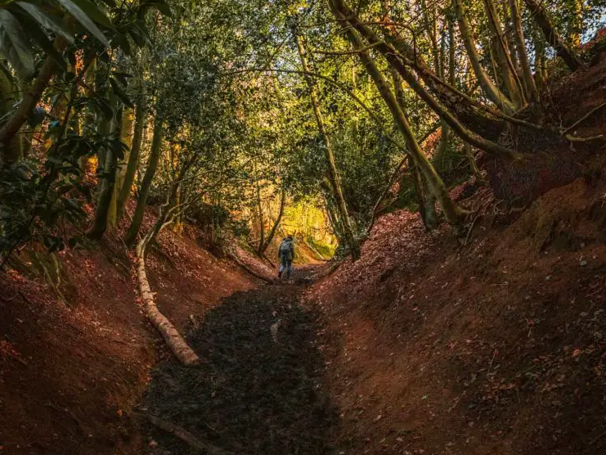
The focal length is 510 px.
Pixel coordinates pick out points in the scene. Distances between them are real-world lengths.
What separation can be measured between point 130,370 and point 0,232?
411cm

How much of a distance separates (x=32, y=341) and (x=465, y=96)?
745cm

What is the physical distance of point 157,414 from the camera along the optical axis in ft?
24.0

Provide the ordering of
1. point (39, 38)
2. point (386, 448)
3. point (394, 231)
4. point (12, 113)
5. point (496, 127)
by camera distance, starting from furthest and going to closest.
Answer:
point (394, 231), point (496, 127), point (386, 448), point (12, 113), point (39, 38)

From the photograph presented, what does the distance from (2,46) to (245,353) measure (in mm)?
9904

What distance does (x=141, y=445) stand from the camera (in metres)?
6.29

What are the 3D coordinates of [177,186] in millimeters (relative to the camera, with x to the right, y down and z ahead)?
(-4510, -1470, 18133)

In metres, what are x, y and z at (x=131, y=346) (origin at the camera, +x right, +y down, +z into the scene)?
(-3.40, 2.35, 9.76)

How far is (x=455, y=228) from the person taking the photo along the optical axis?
10921 millimetres

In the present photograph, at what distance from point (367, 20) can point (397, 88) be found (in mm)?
2283

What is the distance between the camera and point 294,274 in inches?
1086

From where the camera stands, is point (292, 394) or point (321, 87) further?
point (321, 87)

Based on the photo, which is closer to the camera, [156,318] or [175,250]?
[156,318]

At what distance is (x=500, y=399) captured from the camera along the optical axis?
5.51 m

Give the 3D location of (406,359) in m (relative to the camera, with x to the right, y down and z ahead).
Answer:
(1.63, 2.10, 7.99)

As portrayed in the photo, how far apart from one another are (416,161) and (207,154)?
7.42m

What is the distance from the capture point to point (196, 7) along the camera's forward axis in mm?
13689

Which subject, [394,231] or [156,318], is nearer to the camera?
[156,318]

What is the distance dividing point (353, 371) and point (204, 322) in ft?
19.5

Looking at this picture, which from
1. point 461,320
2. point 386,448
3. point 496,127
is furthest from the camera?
point 496,127

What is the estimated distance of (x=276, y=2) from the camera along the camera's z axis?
410 inches

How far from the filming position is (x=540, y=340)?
5.86 metres

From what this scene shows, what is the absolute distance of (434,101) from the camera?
7.98 m
